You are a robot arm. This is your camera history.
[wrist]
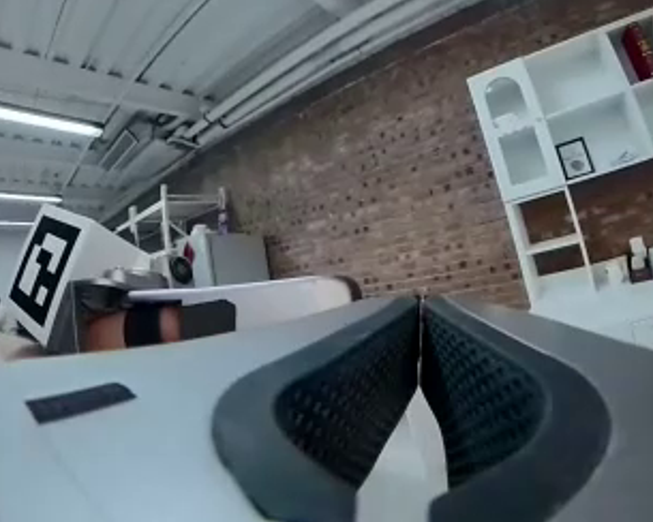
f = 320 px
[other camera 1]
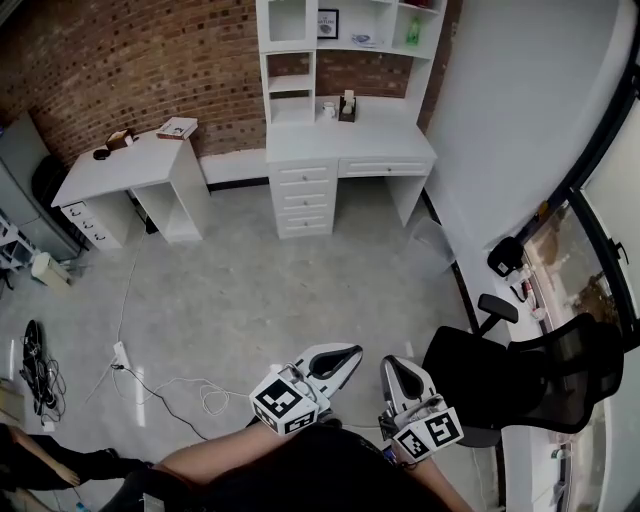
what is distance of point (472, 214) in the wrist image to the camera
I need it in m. 1.74 meters
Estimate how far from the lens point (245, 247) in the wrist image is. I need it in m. 2.80 meters
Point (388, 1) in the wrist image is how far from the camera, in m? 1.38 meters
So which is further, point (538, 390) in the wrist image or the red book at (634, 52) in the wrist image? the red book at (634, 52) in the wrist image
